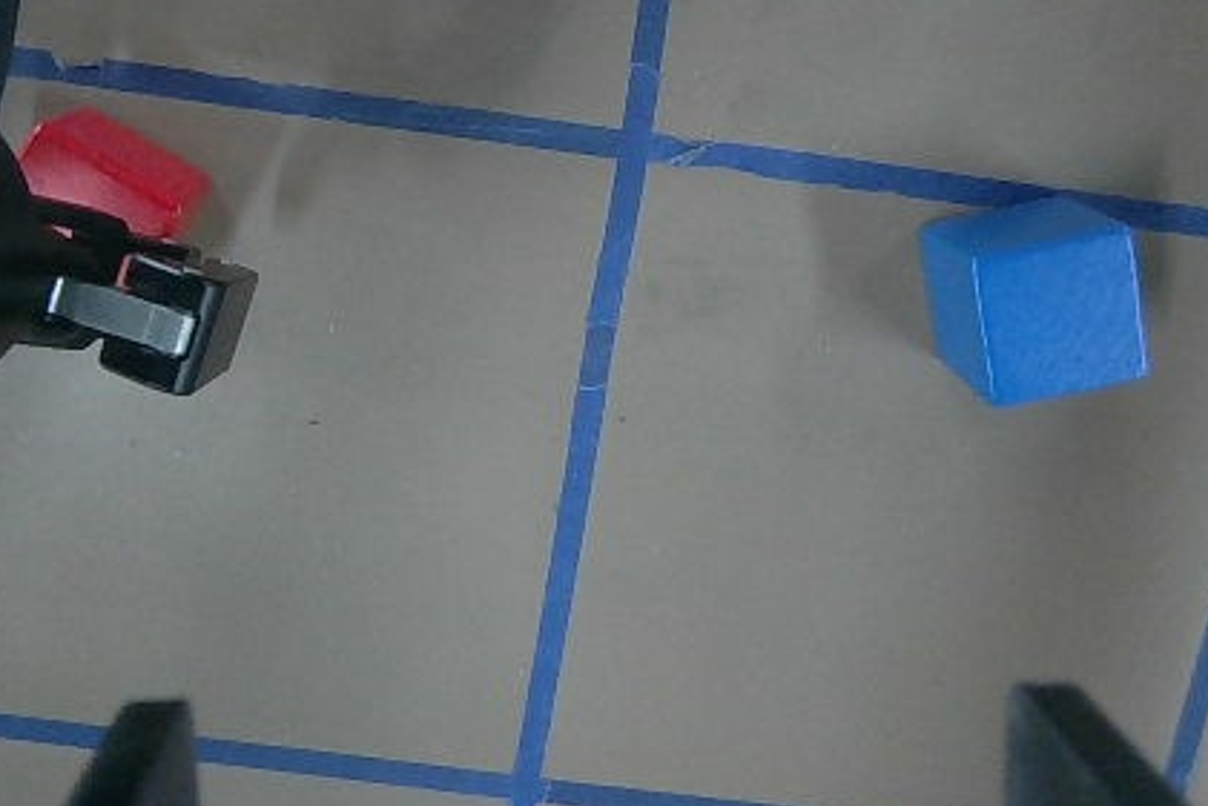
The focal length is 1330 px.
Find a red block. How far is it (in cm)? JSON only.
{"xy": [81, 156], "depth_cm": 39.0}
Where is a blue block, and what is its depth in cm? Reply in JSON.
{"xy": [1034, 285], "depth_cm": 39.9}
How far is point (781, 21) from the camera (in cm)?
43.2
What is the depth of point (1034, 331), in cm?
40.1
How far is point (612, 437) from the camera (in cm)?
46.0
